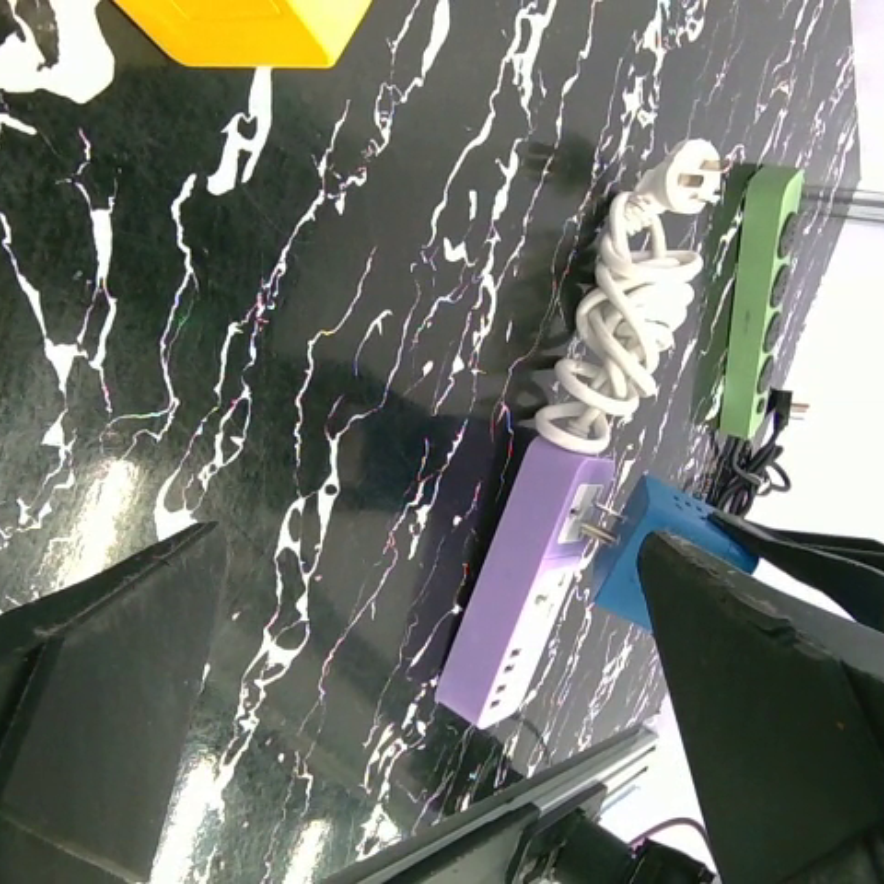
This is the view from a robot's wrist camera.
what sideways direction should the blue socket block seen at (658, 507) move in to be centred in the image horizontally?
Left
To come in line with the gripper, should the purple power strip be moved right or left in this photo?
Left
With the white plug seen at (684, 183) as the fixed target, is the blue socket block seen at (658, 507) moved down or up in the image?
Up
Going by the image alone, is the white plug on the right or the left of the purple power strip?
Right
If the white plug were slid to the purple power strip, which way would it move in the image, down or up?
Down
